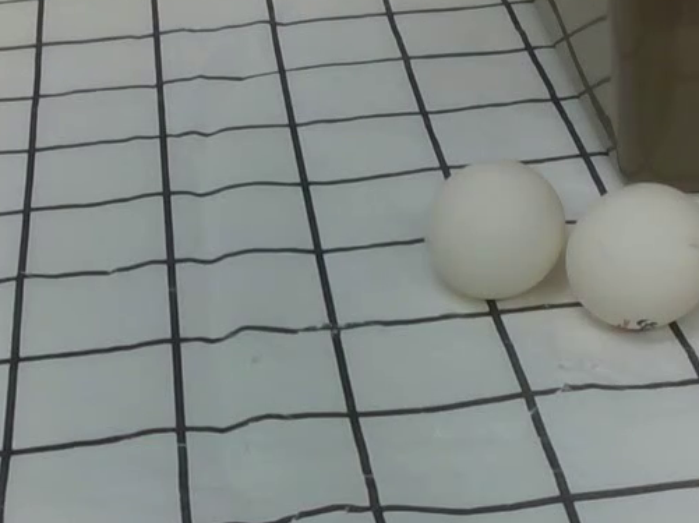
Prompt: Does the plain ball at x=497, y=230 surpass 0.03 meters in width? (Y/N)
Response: Y.

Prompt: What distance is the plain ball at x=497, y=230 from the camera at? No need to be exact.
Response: 36 centimeters.

